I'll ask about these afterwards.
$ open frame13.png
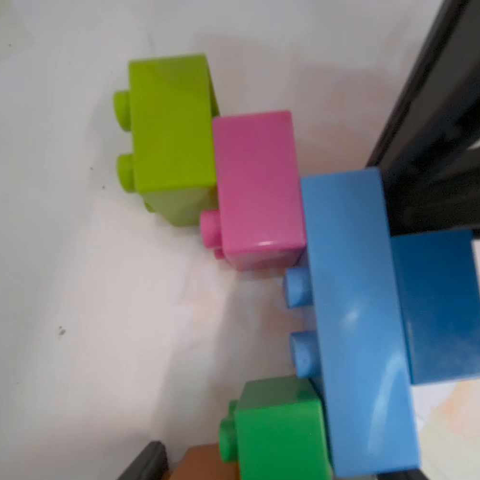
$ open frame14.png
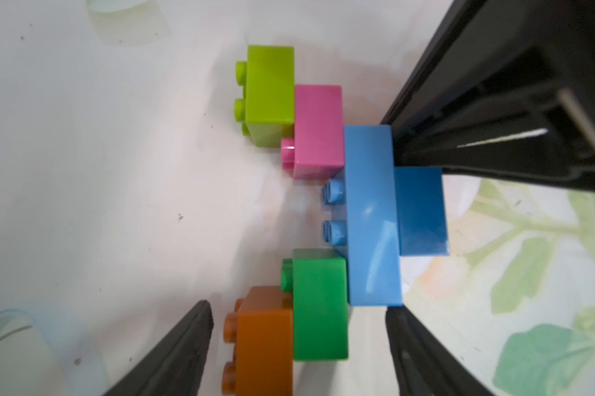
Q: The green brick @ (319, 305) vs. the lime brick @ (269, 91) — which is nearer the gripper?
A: the green brick
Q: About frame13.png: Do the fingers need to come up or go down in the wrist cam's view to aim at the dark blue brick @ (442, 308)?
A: up
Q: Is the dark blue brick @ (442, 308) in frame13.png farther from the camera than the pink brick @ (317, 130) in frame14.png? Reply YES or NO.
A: NO
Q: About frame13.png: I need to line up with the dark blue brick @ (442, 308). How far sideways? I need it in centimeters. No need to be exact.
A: right 4 cm
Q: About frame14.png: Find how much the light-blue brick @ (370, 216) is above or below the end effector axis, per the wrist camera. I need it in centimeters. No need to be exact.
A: up 4 cm
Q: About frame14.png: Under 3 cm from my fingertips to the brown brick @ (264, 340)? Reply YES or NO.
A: YES
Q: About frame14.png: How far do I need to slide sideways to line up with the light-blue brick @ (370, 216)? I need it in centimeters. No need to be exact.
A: right 3 cm
